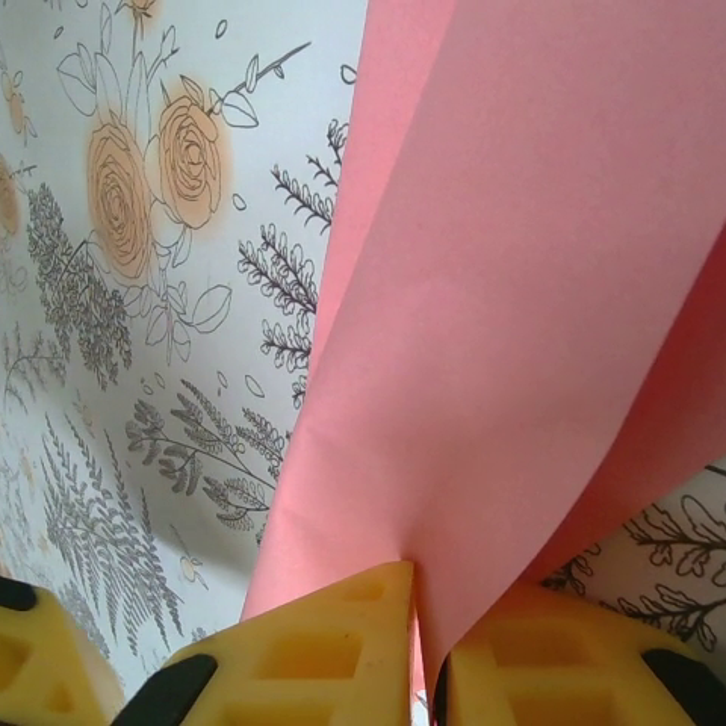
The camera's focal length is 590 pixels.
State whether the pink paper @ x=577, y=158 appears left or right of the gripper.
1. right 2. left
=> 1.
